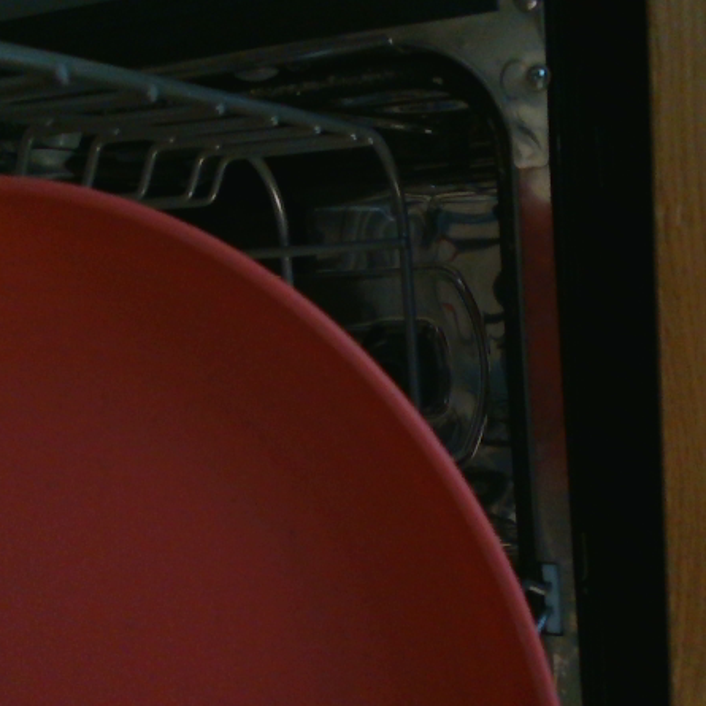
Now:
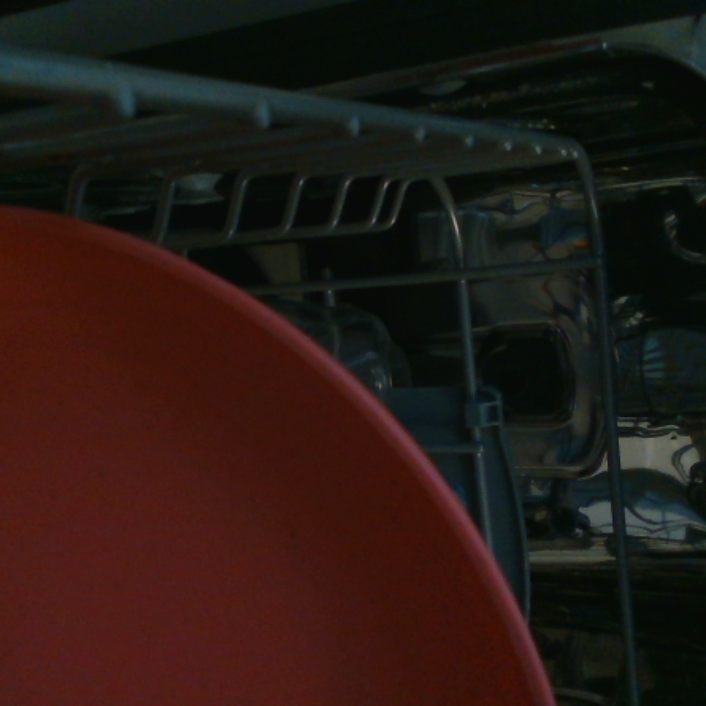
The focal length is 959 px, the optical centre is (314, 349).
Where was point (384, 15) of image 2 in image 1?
[202, 3]
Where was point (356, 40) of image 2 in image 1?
[177, 25]
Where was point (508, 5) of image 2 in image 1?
[309, 0]
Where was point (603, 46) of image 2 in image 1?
[390, 42]
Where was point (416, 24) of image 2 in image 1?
[230, 13]
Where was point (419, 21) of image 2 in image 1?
[233, 10]
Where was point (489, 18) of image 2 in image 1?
[293, 10]
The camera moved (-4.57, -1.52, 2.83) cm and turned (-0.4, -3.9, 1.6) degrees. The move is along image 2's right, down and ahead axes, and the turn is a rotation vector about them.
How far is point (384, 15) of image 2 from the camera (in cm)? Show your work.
Match in image 1: (202, 3)
Lens distortion: small
Without the rotation = (202, 3) rotated by (0.4, 3.9, -1.6) degrees = (258, 0)
Shift in x = 258 − 384 = -126 px
Pixels from centre = 258 − 314 = -56 px
Depth = (focal length × move right − pixels from centre × move ahead) ÷ shift = (959 × (-4.57) − (-56) × 2.83) ÷ (-126) = (-4382.63 − (-158.48)) ÷ (-126) = -4224.15 ÷ (-126) = 33.5 cm
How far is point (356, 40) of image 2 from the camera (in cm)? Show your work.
Match in image 1: (177, 25)
Lens distortion: small
Without the rotation = (177, 25) rotated by (0.4, 3.9, -1.6) degrees = (234, 23)
Shift in x = 234 − 356 = -122 px
Pixels from centre = 234 − 314 = -80 px
Depth = (focal length × move right − pixels from centre × move ahead) ÷ shift = (959 × (-4.57) − (-80) × 2.83) ÷ (-122) = (-4382.63 − (-226.4)) ÷ (-122) = -4156.23 ÷ (-122) = 34.1 cm
